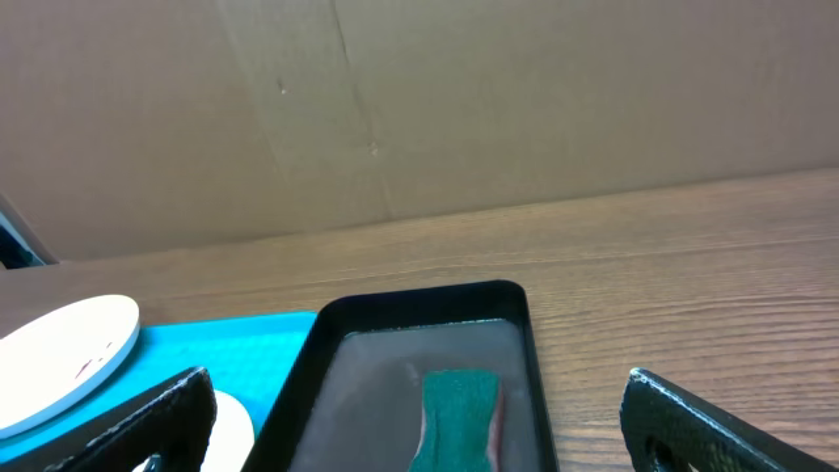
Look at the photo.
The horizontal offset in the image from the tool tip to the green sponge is 3.0 cm to the right.
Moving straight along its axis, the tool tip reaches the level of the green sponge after 14.5 cm.
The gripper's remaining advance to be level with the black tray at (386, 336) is 25.5 cm.
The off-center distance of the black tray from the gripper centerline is 3.0 cm to the left.
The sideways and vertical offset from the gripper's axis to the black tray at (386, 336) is 3.0 cm to the left and 18.4 cm down.
